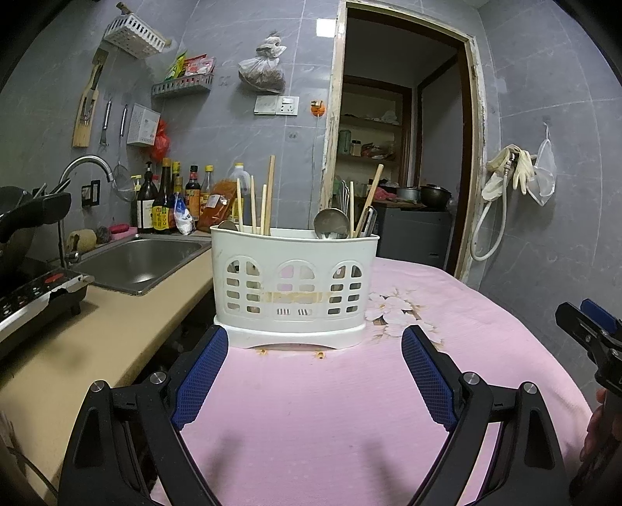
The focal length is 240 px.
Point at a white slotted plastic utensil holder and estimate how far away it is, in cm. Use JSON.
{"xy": [294, 282], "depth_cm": 23.1}
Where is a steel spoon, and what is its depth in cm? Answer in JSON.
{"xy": [331, 225], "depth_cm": 27.7}
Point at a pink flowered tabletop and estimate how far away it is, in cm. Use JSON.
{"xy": [311, 409], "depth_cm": 17.3}
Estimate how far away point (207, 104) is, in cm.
75.8
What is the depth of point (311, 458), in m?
0.12
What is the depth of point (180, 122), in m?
0.77
